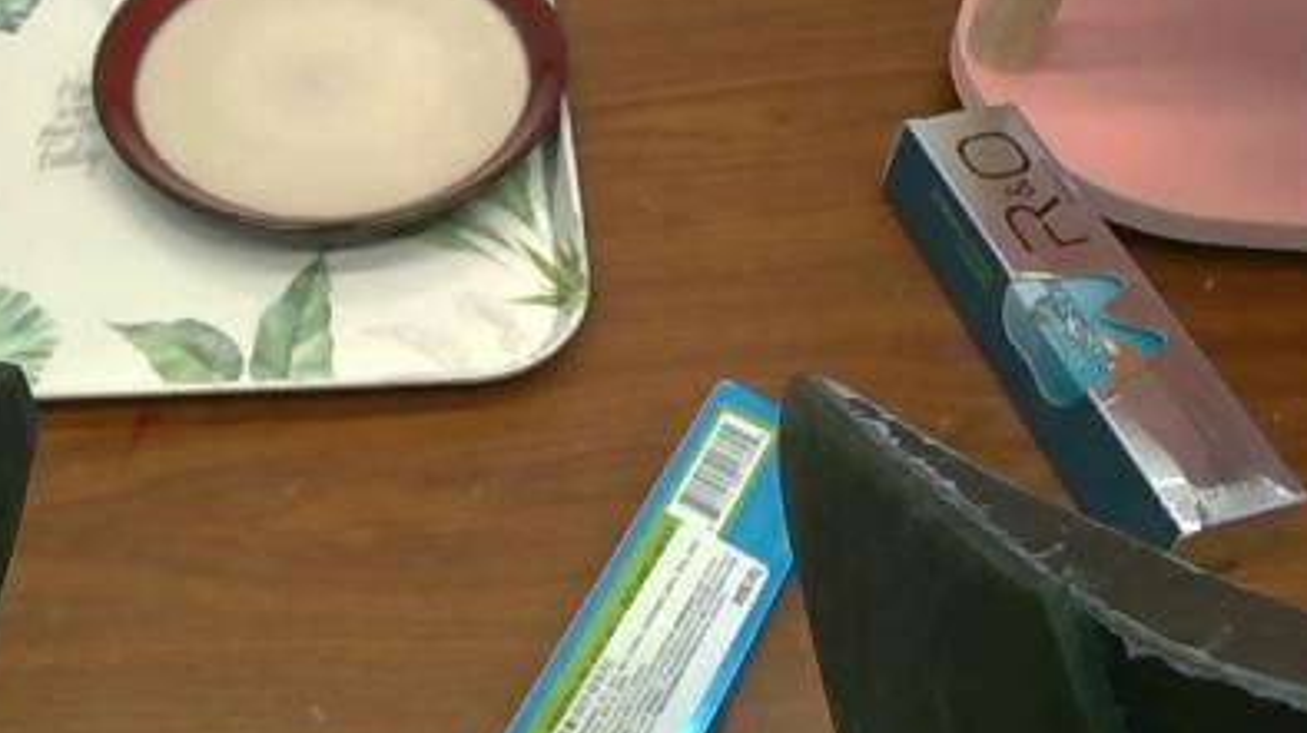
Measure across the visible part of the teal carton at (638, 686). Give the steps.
Actual span ≈ 4.8 cm
Edge pixels: (562, 640), (712, 732)
Span in the image = √((712 − 562)² + (732 − 640)²) = 176 px
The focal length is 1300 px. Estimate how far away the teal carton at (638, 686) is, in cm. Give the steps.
Depth = focal length × actual span ÷ span in the image = 1300 × 4.8 ÷ 176 = 35.5 cm
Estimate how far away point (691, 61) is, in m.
0.596
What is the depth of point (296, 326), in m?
0.491
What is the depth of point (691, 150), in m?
0.558
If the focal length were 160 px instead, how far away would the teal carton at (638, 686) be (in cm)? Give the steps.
Depth = focal length × actual span ÷ span in the image = 160 × 4.8 ÷ 176 = 4.4 cm
